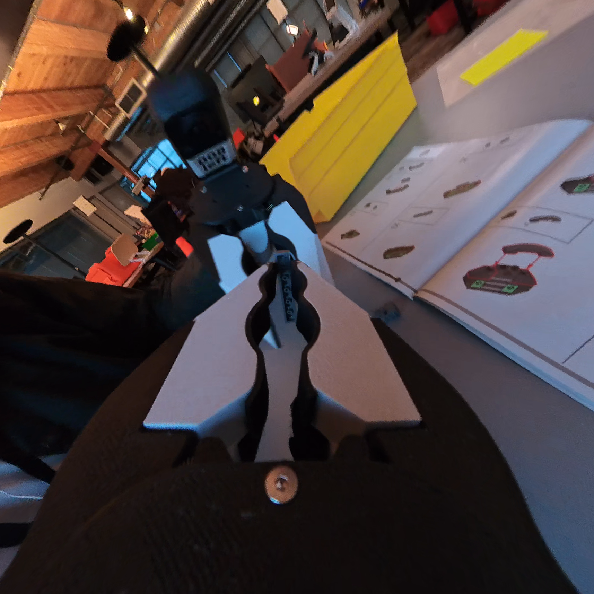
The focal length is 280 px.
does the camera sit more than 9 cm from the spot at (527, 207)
yes

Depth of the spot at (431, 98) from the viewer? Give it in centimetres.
44.0

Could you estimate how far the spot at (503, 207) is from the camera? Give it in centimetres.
20.9

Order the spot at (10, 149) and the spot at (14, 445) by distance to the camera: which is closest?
spot at (14, 445)

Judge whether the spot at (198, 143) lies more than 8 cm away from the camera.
yes

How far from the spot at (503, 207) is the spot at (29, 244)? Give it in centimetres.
653.0

